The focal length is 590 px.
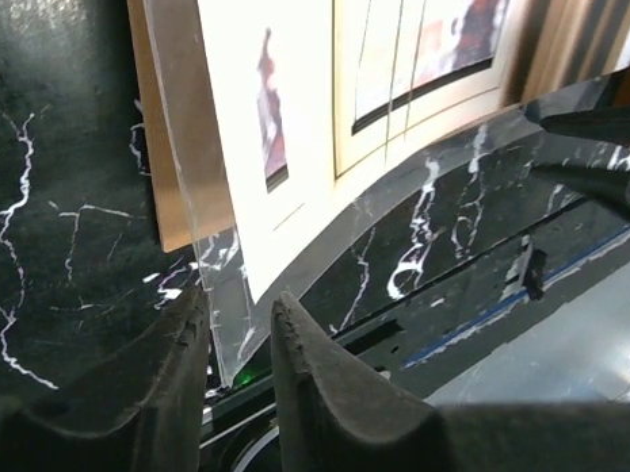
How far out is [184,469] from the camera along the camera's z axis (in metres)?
0.092

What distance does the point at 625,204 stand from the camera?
1.026 feet

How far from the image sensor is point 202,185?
0.656 ft

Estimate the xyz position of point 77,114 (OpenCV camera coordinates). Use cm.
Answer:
(-6.8, -3.5, 16.0)

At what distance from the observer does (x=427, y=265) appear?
34.0cm

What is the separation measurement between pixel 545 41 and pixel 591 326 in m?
0.421

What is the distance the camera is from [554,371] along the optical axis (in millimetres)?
631

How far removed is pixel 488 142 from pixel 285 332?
228 millimetres

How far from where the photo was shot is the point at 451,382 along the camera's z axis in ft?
1.523

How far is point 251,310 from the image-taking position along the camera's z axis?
0.259 m

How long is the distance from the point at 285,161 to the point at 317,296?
9.2 cm

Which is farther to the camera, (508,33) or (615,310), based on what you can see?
(615,310)

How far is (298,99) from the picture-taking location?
200mm

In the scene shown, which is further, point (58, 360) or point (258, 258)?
point (258, 258)

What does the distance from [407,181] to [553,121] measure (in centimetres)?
9.5

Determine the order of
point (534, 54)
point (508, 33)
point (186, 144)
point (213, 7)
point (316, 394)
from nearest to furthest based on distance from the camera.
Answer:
point (316, 394) < point (213, 7) < point (186, 144) < point (508, 33) < point (534, 54)

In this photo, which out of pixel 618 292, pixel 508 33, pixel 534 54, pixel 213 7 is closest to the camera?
pixel 213 7

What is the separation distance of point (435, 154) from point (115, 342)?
0.165m

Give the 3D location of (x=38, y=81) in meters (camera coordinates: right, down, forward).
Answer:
(-0.074, -0.041, 0.148)

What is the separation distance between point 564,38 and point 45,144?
24.8cm

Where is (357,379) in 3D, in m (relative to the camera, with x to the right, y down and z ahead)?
(0.006, 0.021, 0.089)

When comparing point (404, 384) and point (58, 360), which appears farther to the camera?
point (404, 384)

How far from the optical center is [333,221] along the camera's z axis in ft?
0.844
